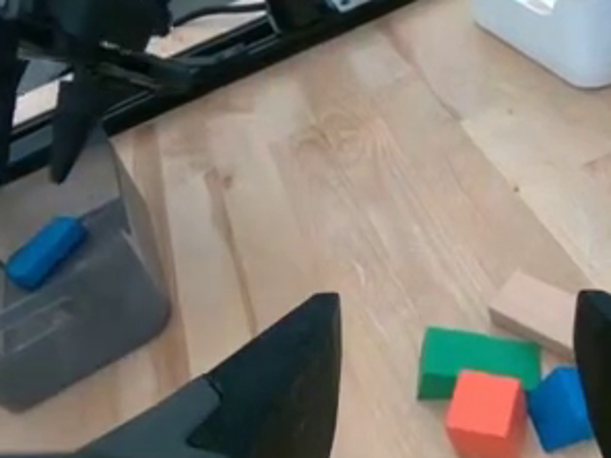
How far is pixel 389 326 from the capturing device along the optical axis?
1.272 feet

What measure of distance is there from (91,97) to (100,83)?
1.1 centimetres

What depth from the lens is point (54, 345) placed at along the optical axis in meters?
0.425

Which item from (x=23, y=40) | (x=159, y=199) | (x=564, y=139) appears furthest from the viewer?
(x=159, y=199)

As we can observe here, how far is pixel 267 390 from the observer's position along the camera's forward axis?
0.072m

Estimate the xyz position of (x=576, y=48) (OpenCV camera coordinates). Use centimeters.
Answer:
(18.7, -12.4, 43.6)

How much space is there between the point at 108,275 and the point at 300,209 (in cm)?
14.3

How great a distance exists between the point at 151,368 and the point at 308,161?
0.633 feet

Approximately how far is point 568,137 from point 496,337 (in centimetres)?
16.6

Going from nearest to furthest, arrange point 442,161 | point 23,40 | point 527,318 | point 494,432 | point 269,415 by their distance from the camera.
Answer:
point 269,415 → point 494,432 → point 527,318 → point 23,40 → point 442,161

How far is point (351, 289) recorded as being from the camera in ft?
1.373

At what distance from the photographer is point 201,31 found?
760mm

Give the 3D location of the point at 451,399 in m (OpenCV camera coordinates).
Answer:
(0.075, 0.087, 0.340)

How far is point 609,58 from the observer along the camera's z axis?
43.5 centimetres

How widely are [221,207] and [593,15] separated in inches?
11.91

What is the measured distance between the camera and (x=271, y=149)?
1.830 feet

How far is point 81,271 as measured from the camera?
0.402 m

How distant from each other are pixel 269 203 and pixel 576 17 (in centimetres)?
25.4

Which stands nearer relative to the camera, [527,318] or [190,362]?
[527,318]

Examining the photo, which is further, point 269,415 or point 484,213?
point 484,213

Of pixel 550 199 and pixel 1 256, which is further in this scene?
pixel 1 256

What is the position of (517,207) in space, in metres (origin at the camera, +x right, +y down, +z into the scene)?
(0.135, -0.014, 0.413)

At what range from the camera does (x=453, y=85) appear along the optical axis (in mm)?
527
